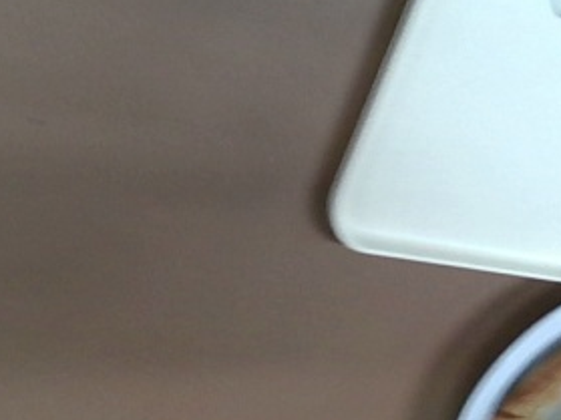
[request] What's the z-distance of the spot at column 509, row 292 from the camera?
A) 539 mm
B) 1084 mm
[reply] A
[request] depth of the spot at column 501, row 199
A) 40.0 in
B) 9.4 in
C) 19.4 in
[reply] C
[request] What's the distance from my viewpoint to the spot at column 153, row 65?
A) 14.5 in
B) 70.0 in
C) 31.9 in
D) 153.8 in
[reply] A
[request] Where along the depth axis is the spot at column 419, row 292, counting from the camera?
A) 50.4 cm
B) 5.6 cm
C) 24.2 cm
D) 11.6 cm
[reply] A
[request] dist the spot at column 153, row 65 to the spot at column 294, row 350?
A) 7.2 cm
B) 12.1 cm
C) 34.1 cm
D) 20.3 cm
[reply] D
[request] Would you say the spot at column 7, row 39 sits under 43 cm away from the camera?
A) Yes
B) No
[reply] A
